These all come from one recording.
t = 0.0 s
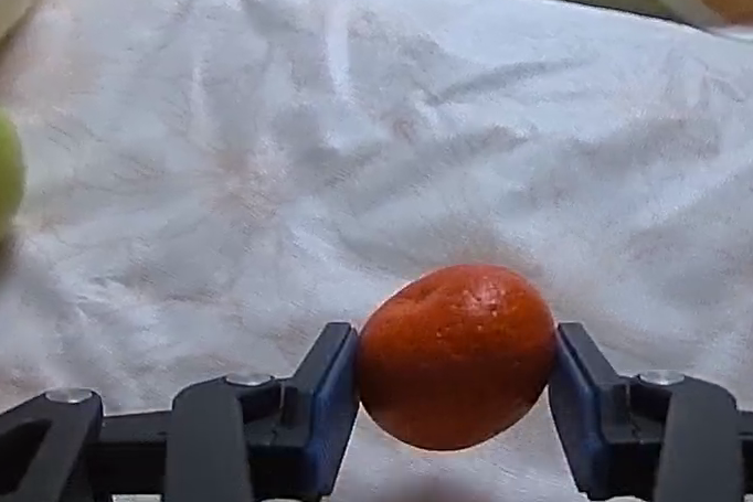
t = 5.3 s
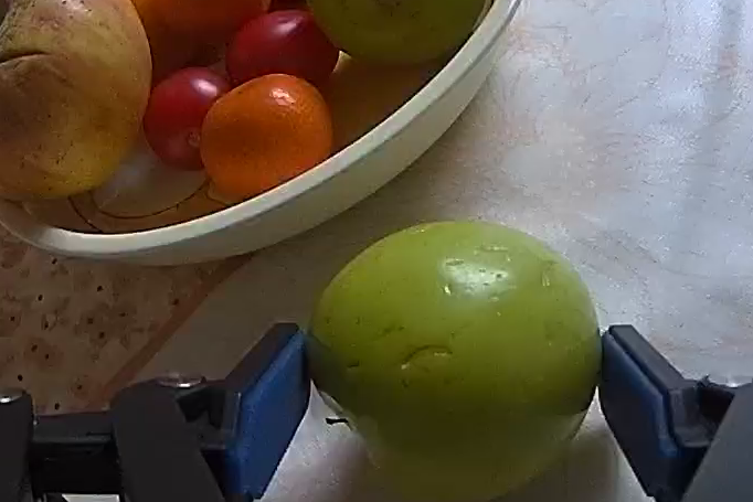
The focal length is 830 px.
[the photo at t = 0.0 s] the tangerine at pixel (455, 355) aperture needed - 3.5 centimetres
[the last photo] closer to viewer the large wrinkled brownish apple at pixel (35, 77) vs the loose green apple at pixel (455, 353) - the loose green apple
